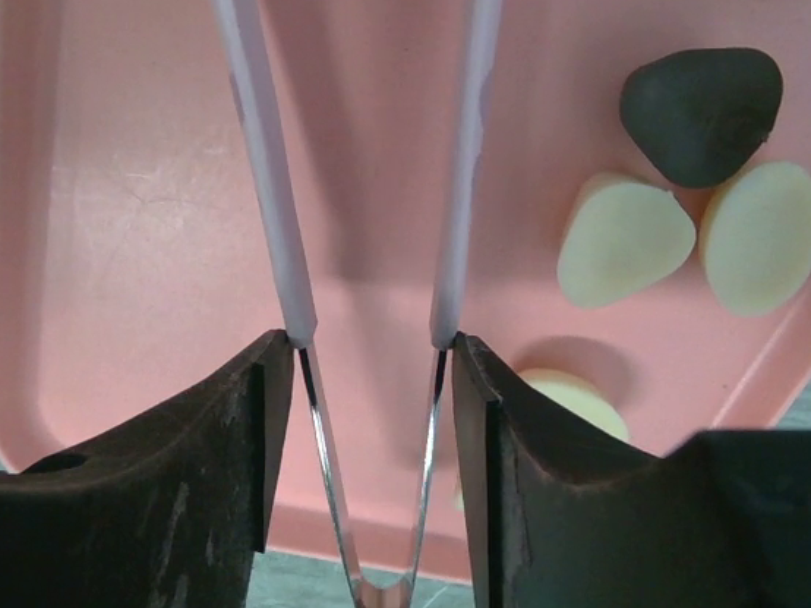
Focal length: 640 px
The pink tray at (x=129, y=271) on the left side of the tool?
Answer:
yes
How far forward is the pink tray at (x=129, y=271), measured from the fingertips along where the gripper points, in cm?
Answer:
roughly 2.7 cm
